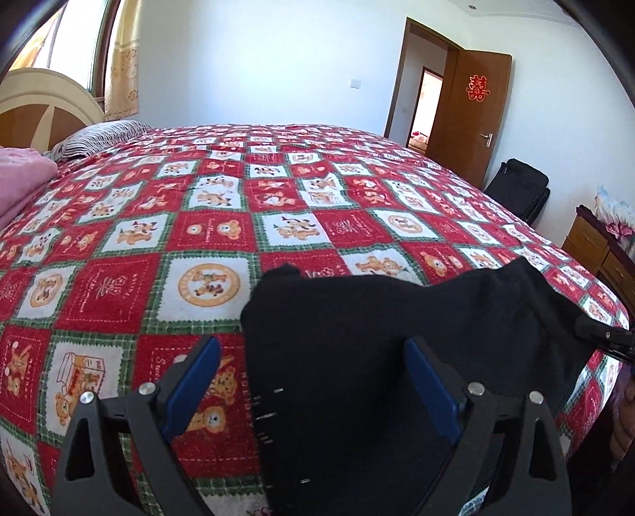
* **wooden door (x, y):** (472, 115)
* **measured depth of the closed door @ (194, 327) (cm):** not found
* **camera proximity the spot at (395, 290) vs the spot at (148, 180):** spot at (395, 290)
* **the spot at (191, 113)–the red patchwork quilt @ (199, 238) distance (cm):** 222.5
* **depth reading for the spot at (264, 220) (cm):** 29.9
